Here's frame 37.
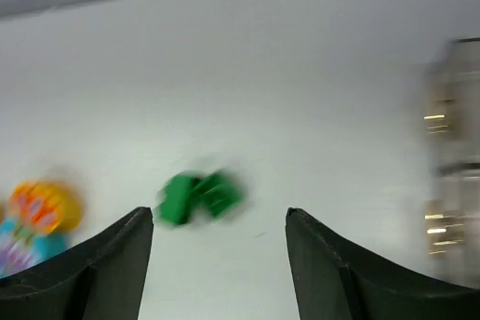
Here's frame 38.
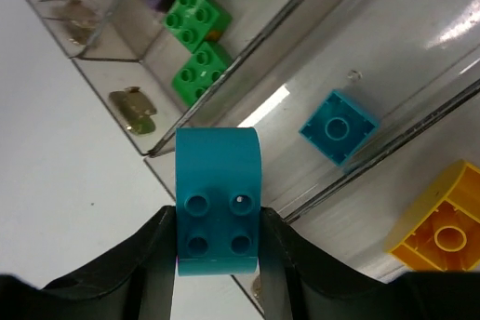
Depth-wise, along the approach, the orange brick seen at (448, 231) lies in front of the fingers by 10 millimetres.
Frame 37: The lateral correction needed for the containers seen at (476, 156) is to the right.
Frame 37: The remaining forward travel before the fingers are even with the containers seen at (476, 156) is 99 millimetres.
